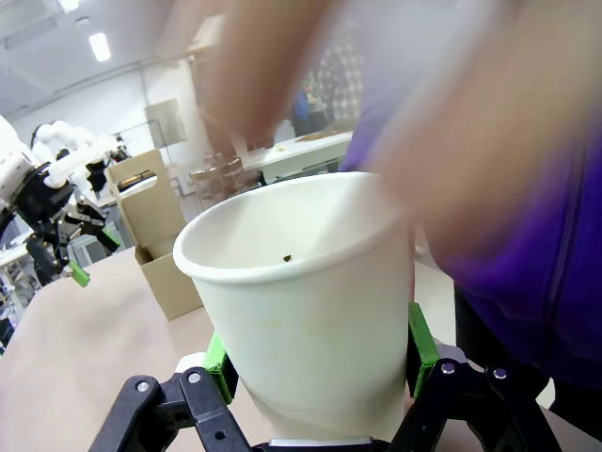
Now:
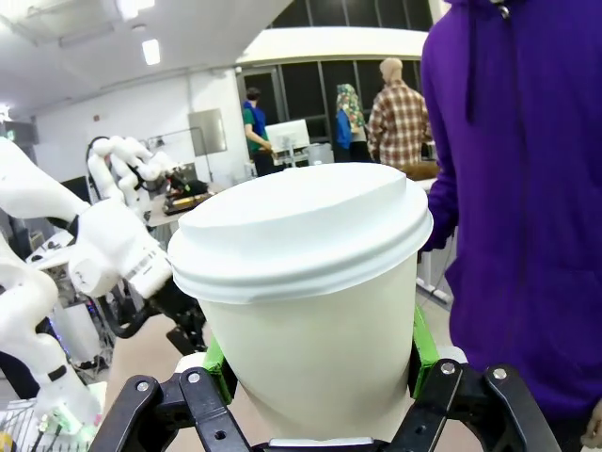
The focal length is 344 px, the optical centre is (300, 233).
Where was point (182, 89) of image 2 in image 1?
[137, 84]
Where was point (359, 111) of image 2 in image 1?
[315, 82]
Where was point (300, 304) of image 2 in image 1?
moved
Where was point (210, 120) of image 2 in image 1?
[167, 111]
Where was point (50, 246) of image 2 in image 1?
[8, 246]
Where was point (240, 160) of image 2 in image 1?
[200, 147]
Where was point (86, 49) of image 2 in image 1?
[33, 50]
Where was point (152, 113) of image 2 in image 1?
[108, 111]
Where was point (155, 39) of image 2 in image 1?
[102, 32]
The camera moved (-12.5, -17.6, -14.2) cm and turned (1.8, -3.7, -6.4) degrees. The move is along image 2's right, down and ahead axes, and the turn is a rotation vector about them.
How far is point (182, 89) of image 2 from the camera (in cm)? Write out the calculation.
In image 1: (137, 84)
Lens distortion: too large to triangulate
Depth ≈ 560.8 cm
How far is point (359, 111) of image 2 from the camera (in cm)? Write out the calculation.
In image 1: (315, 82)
Lens distortion: too large to triangulate
Depth ≈ 447.0 cm
